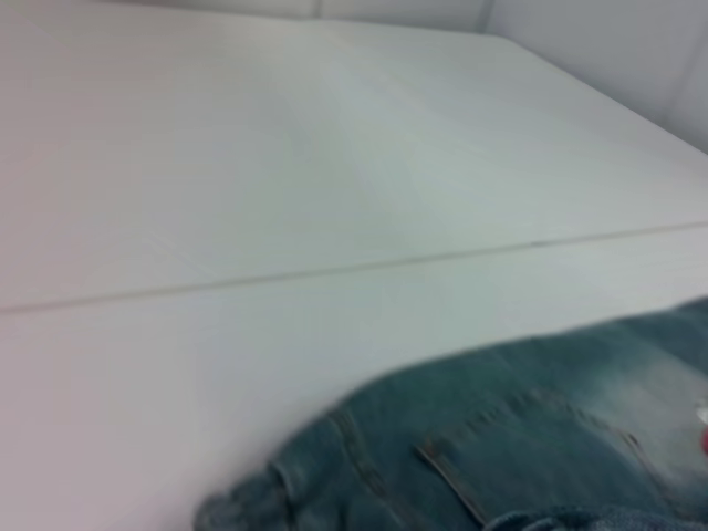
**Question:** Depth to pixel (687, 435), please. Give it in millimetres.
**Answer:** 430 millimetres

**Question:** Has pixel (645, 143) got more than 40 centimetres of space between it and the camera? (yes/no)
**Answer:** yes

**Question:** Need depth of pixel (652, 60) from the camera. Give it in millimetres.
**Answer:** 1027 millimetres

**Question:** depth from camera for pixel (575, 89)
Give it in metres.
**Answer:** 1.074 metres

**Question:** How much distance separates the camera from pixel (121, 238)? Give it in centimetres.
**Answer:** 45.2 centimetres

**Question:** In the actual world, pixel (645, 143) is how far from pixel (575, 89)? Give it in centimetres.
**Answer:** 19.2 centimetres

